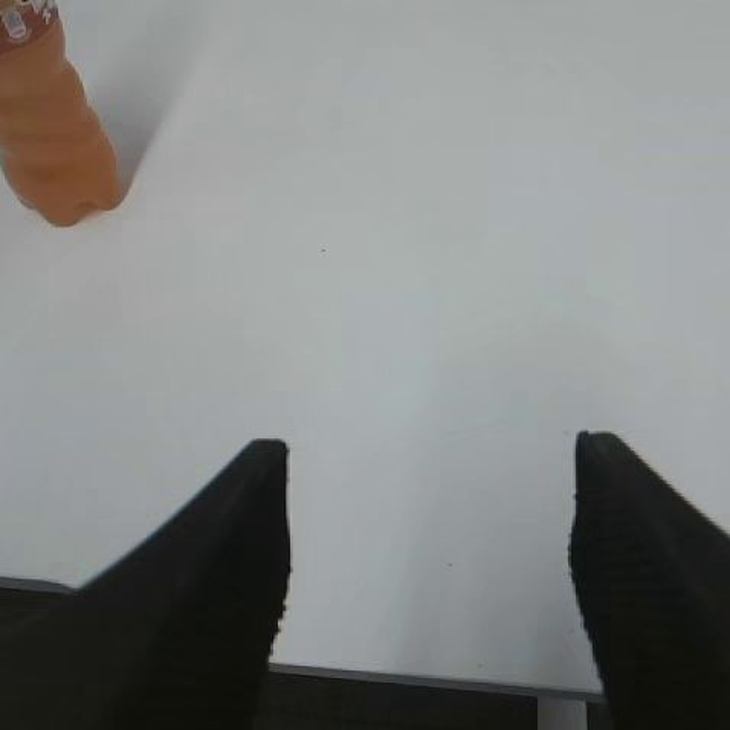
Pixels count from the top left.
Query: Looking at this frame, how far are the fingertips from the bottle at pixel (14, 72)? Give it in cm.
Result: Looks like 36.6 centimetres.
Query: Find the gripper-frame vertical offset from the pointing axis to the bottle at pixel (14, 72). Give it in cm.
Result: It's 3.8 centimetres up in the gripper's frame.
